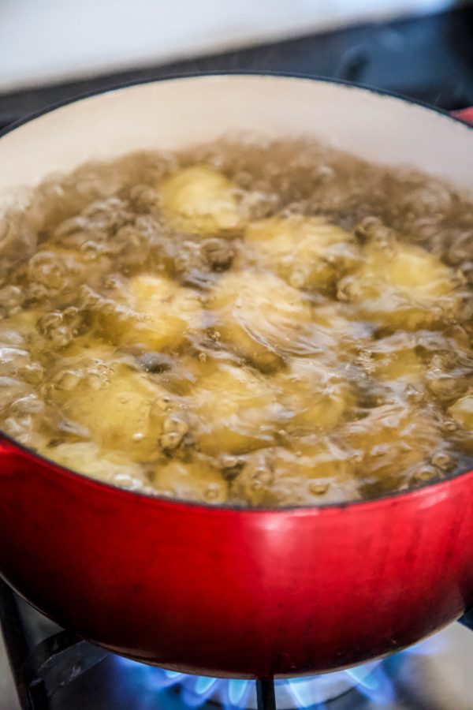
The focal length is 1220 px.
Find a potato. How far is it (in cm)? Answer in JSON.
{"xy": [296, 475], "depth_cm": 60.6}
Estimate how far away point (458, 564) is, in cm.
55.5
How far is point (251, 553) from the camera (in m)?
0.522
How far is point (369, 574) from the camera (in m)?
0.535
